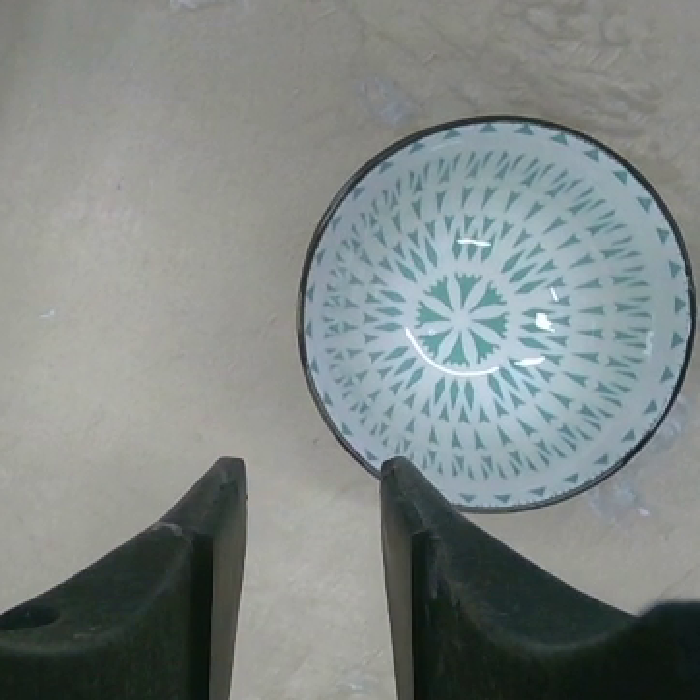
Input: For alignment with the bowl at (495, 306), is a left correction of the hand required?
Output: No
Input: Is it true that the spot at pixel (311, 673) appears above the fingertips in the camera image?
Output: No
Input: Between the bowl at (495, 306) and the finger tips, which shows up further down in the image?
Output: The finger tips
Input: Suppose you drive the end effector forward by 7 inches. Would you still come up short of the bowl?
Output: No
